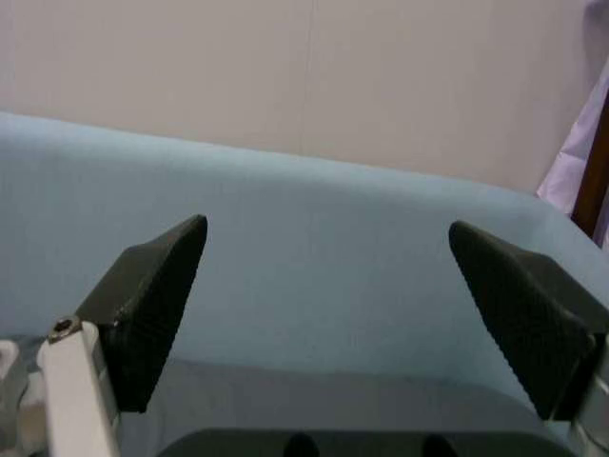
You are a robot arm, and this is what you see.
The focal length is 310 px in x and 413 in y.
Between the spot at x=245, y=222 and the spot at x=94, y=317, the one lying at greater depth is the spot at x=245, y=222.
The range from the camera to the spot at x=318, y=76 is 45.3 cm.
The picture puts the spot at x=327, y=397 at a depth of 40.8 cm.
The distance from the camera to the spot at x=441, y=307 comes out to 40.6 cm.
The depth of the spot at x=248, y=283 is 38.2 cm.
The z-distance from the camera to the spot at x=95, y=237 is 36.2 cm.
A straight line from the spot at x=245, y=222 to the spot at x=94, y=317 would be 29.7 cm long.
